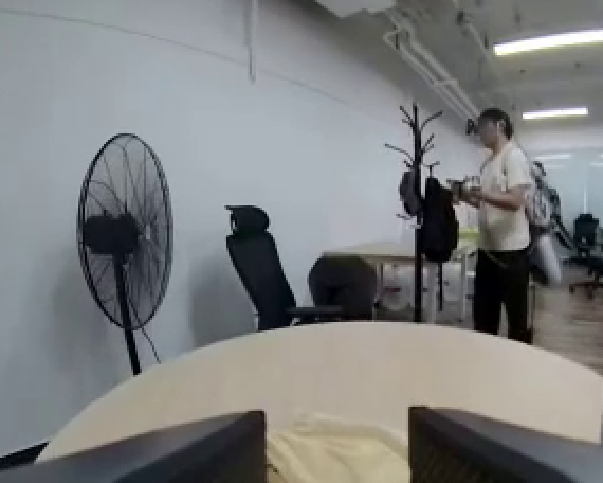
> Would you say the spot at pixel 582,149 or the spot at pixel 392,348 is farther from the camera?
The spot at pixel 582,149.
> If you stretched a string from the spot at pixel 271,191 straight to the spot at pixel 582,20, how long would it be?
4.47 m.
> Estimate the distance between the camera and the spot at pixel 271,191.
2.22 m.
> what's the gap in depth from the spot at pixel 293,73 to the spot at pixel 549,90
2.05 m.
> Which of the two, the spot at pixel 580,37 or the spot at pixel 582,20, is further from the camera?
The spot at pixel 582,20.
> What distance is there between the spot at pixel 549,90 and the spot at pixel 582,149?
1.21 m.
